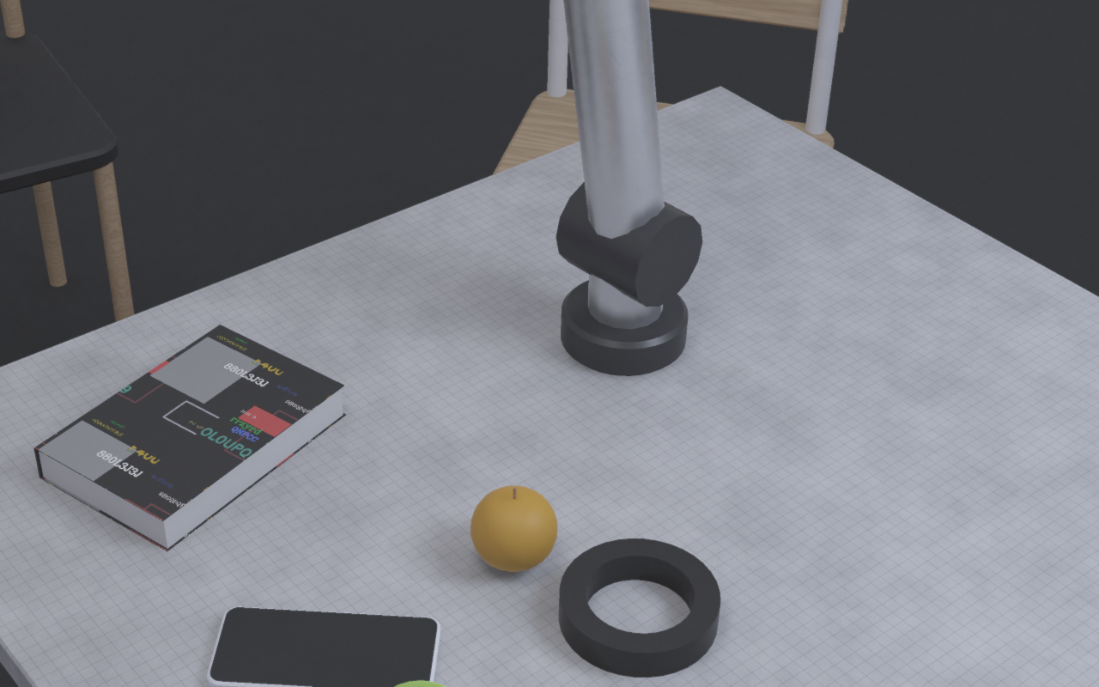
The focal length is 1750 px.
distance from camera to the book at 191,435?
[A] 2 ft
[B] 4 ft
[C] 3 ft
B
Checking: how far is point 287,141 from my camera right now?
[A] 2 ft
[B] 11 ft
[C] 4 ft
[D] 7 ft
B
Estimate the camera's range to the phone at 322,649.
[A] 4 ft
[B] 2 ft
A
what depth is point 670,565 at
[A] 2 ft
[B] 4 ft
B
Distance, point 670,565 to point 660,258 (feet)? No need to be exact.
1 ft
How far would I have to move to get from point 462,310 to the book at 191,435 in a straight line (feet)? No need to be exact.
1 ft
What depth would a depth sensor at the camera report for point 560,198?
[A] 9 ft
[B] 14 ft
[C] 6 ft
[D] 3 ft
C
Find the distance between point 462,310 and the camera.
[A] 5 ft
[B] 9 ft
[C] 15 ft
A
